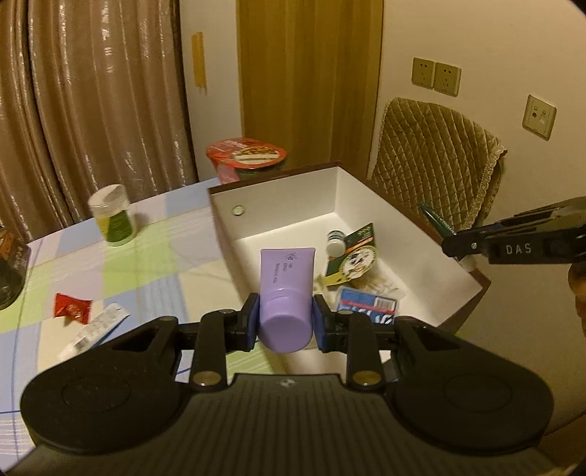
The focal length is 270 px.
**Work out which of pixel (361, 16) and pixel (183, 48) is closer to the camera.**
Pixel (361, 16)

**Work out which of pixel (143, 150) and pixel (248, 242) is closer to the camera.**
Pixel (248, 242)

**Work out which of pixel (512, 131) and pixel (433, 312) is closer to the camera.**
Pixel (433, 312)

**How far is it from pixel (512, 131) over to pixel (433, 312)?**
Around 53.2 cm

**Estimate depth: pixel (101, 223).**
Around 43.7 cm

